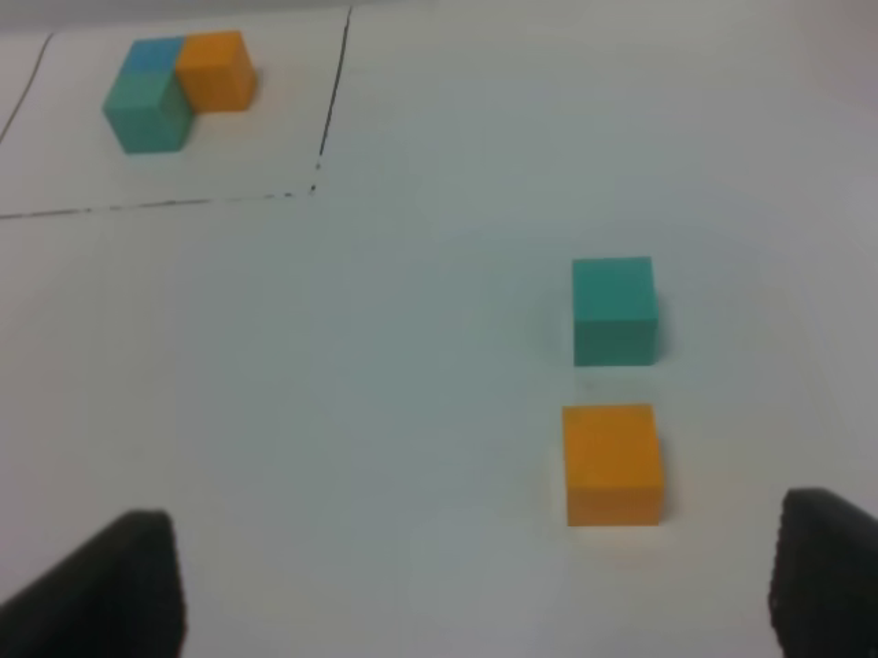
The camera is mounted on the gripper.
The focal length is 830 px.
If the camera image were mistakenly flipped horizontally, would the teal cube at [613, 288] appear to the right or left of the gripper? Answer in JSON.
Answer: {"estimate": "left"}
With pixel rows counted downward from the top edge, which has the smaller row number, the teal cube at [613, 288] or the orange cube at [611, 442]? Answer in JSON.
Answer: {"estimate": "the teal cube"}
